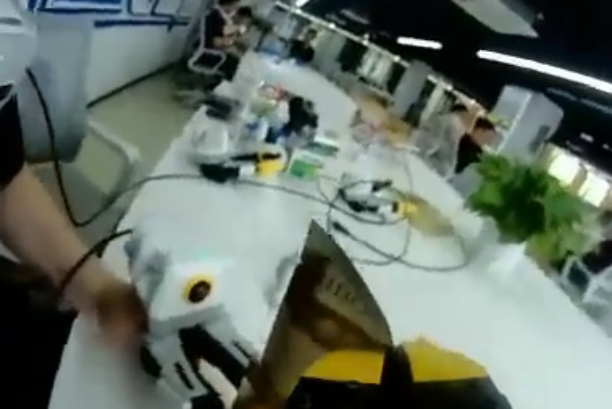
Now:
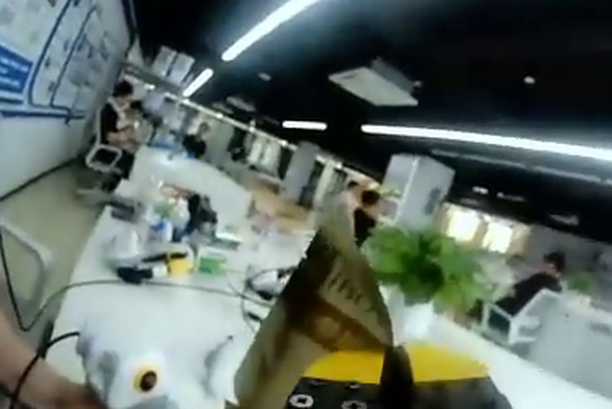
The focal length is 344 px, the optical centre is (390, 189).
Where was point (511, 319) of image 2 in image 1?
[591, 277]
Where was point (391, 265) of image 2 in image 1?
[491, 196]
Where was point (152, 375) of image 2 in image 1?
[205, 286]
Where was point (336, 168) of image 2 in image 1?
[446, 90]
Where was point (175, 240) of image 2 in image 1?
[269, 140]
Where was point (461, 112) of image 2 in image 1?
[580, 53]
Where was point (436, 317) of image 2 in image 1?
[524, 259]
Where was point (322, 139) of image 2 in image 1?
[435, 60]
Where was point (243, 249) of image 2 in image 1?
[340, 157]
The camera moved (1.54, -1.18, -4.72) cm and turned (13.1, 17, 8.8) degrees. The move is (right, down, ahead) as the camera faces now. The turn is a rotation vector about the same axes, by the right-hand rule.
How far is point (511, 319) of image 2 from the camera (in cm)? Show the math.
In image 1: (591, 277)
Lens distortion: too large to triangulate
Estimated depth ≈ 260.2 cm
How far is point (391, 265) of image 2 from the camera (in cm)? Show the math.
In image 1: (491, 196)
Lens distortion: small
Corrected for the turn = (491, 196) rotated by (-13.1, -17, -8.8) degrees = (393, 267)
Parallax in x = 393 - 391 = 2 px, too small to triangulate
Estimated depth ≈ 88.9 cm
